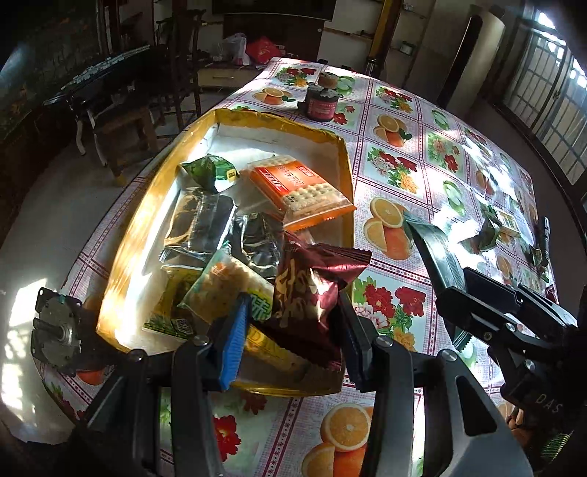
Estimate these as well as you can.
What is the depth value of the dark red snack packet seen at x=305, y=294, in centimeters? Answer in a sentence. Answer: The camera is separated from the dark red snack packet seen at x=305, y=294 by 9.7 cm.
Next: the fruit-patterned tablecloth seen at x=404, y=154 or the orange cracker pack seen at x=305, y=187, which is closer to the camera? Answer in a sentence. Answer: Between the fruit-patterned tablecloth seen at x=404, y=154 and the orange cracker pack seen at x=305, y=187, the one more in the foreground is the orange cracker pack.
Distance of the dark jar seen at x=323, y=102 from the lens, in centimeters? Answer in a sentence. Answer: The dark jar seen at x=323, y=102 has a depth from the camera of 32.4 cm.
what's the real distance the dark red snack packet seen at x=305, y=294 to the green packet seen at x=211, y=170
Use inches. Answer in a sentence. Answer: A straight line from the dark red snack packet seen at x=305, y=294 to the green packet seen at x=211, y=170 would be 6.8 in long.
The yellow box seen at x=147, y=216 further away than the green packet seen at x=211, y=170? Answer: No.
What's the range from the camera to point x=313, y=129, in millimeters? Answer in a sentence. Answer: The distance from the camera to point x=313, y=129 is 274 mm.
